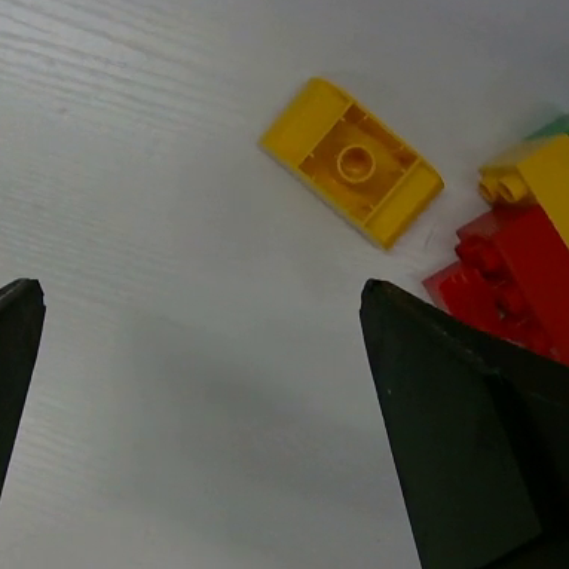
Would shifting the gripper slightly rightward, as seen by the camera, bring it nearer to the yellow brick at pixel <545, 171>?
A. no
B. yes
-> B. yes
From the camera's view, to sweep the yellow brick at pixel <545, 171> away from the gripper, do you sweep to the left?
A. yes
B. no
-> B. no
